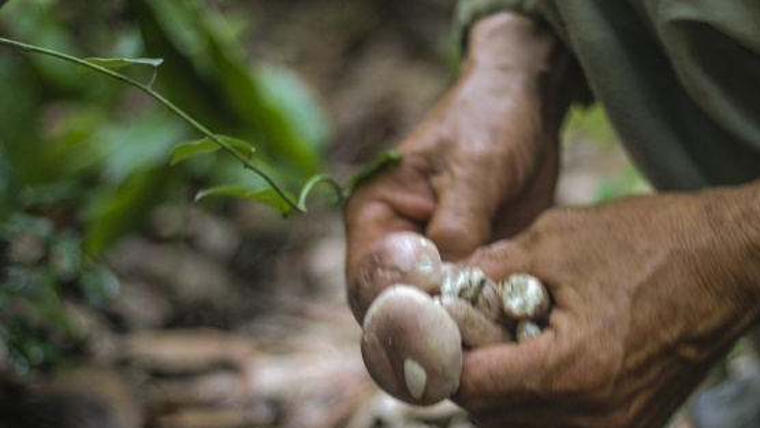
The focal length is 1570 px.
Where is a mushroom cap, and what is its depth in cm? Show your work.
Location: (412, 346)
Opposite edges: (386, 289), (438, 401)
Size in the image = sqrt((438 - 386)^2 + (401 - 289)^2) = 123 px
True size: about 6.3 cm
Distance from the camera = focal length * true size / size in the image = 1570 * 6.3 / 123 = 80.4 cm
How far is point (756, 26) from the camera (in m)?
0.88
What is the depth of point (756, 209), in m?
0.83
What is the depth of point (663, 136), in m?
0.96
